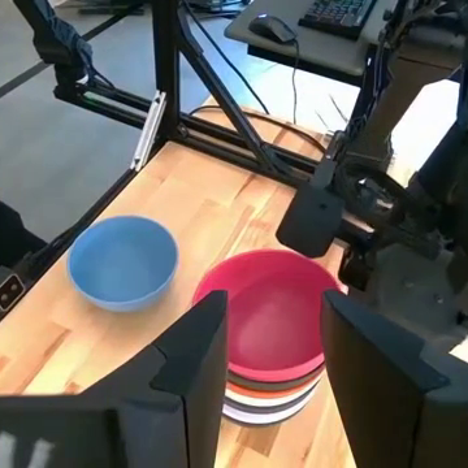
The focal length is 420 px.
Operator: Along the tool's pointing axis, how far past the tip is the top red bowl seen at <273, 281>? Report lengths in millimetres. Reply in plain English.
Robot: Looking down the gripper's axis, the fingertips are behind the top red bowl seen at <273, 281> by 312 millimeters.
